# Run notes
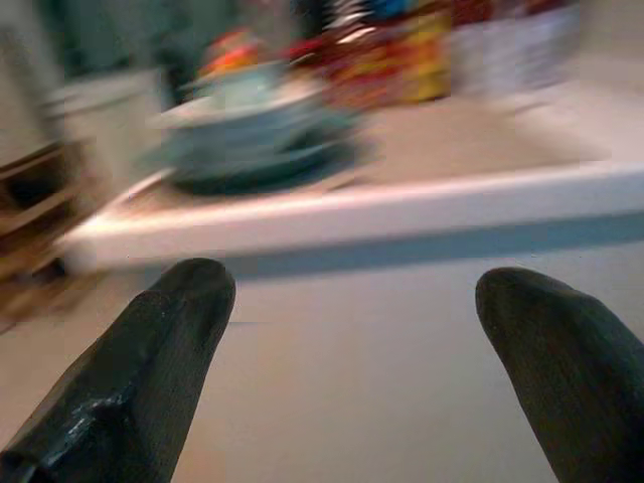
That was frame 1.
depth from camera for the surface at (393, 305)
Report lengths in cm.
37.6 centimeters
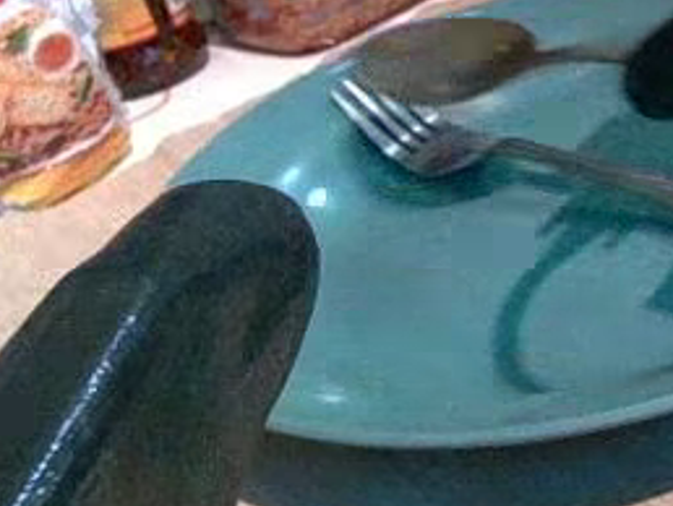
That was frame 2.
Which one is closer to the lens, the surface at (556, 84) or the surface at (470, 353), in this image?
The surface at (470, 353)
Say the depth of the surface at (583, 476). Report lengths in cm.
22.2 centimeters
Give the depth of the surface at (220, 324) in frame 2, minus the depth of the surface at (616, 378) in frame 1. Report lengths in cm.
2.5 centimeters
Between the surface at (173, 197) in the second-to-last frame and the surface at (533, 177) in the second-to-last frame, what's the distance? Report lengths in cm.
31.6 centimeters
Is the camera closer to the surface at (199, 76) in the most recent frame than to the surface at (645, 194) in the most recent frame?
Nope
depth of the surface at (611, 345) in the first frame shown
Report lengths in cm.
6.4 centimeters
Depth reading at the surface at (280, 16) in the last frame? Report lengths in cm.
50.1 centimeters
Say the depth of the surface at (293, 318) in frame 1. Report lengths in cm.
38.9 centimeters
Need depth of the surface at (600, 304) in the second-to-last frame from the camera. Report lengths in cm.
7.4 centimeters
